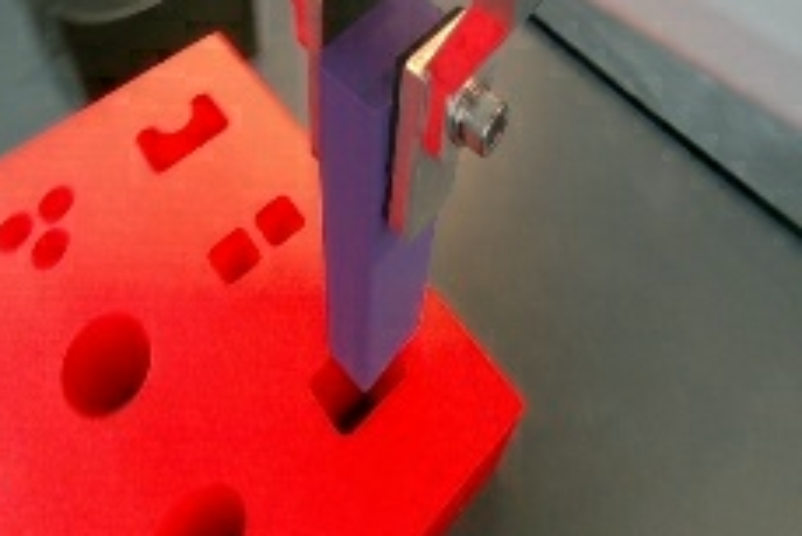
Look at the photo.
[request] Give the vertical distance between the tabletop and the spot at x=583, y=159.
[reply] It's 0.0 centimeters up.
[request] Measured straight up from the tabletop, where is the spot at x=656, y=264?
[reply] Its height is 0.0 centimeters.
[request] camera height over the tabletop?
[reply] The camera is at 24.5 centimeters.
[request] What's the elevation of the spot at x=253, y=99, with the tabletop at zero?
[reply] Its height is 4.9 centimeters.
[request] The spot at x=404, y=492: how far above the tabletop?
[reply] Its height is 4.9 centimeters.
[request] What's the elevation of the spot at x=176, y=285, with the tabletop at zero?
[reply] Its height is 5.0 centimeters.
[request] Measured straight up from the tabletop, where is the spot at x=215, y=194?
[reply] Its height is 5.0 centimeters.
